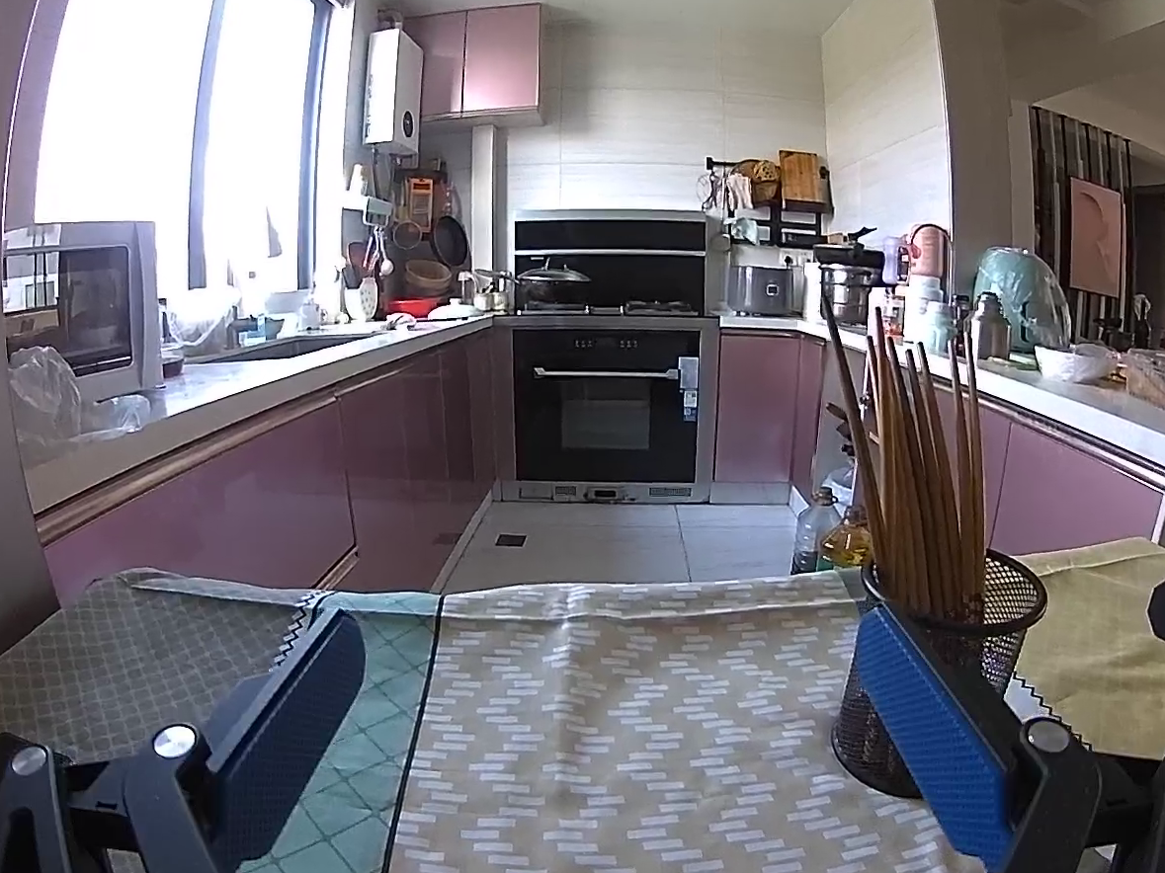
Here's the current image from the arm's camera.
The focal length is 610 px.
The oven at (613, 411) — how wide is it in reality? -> Around 81.2 cm, I'd say.
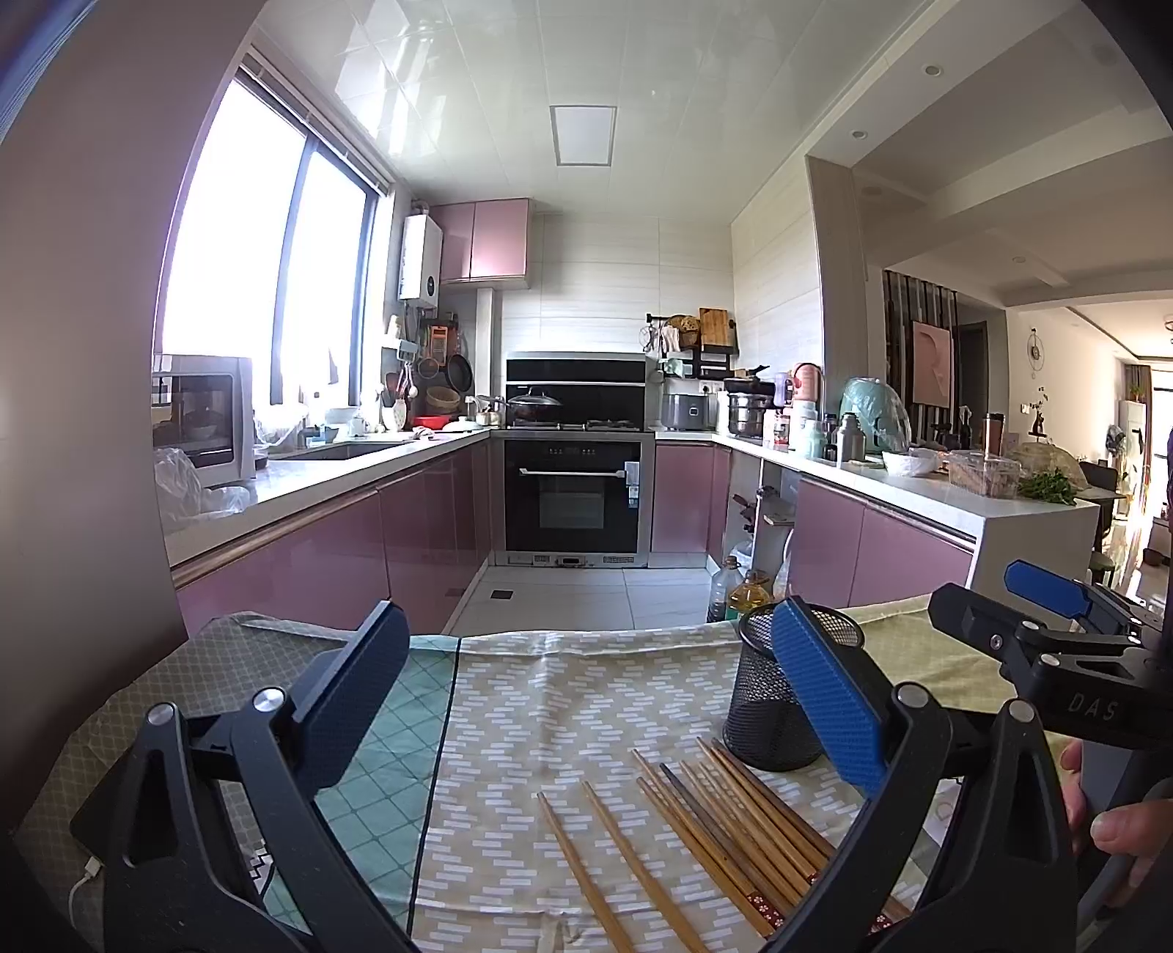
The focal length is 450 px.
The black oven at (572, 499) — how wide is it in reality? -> Around 80.8 cm, I'd say.
